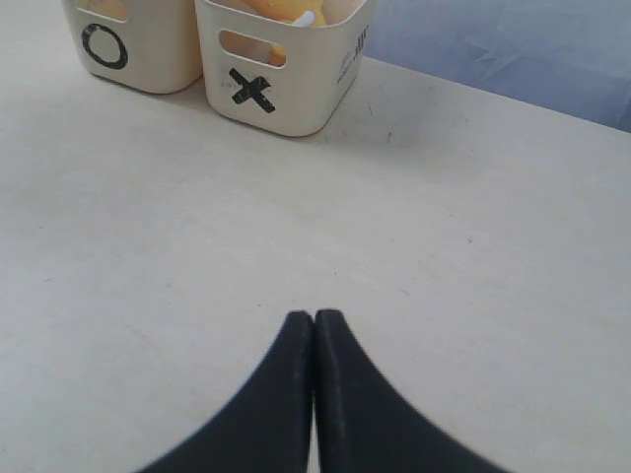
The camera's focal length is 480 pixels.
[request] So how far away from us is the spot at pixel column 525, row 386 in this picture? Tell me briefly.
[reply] About 38.6 centimeters.
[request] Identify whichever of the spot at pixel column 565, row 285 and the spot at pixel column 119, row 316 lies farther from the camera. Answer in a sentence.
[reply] My answer is the spot at pixel column 565, row 285.
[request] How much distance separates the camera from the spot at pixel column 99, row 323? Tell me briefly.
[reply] Depth: 38.7 centimeters.
